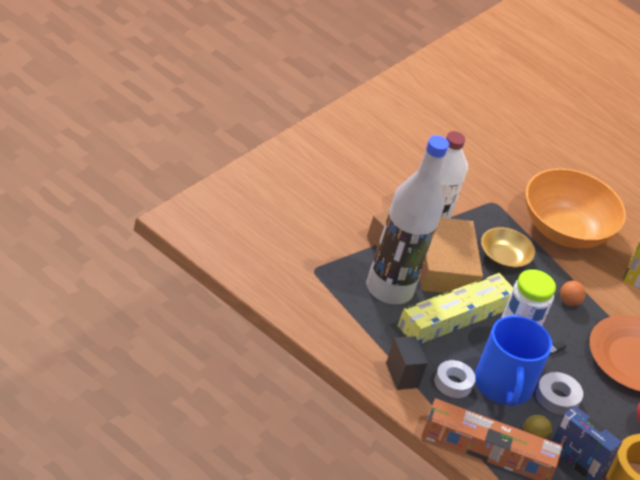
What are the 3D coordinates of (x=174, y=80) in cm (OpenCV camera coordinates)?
(-35.1, -38.4, 489.0)

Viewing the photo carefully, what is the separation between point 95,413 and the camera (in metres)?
4.075

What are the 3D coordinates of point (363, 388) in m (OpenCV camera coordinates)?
(0.064, 0.218, 2.986)

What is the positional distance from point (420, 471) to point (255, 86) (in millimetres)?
1214

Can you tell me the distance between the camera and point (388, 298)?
3121mm

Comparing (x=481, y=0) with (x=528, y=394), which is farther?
(x=481, y=0)

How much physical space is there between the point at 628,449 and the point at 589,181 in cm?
57.7

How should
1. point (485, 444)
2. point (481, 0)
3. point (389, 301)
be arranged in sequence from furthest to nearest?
point (481, 0)
point (389, 301)
point (485, 444)

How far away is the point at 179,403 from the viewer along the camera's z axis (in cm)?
414.3

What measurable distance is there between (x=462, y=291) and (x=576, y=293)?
19.3 centimetres

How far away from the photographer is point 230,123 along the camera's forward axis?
15.808ft

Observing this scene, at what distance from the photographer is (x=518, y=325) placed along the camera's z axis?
3034 mm

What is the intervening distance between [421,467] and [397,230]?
4.020ft

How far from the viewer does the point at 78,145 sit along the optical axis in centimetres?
464.6

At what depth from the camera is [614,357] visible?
123.71 inches

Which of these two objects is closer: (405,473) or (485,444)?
(485,444)

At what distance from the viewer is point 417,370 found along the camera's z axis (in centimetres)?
297.8
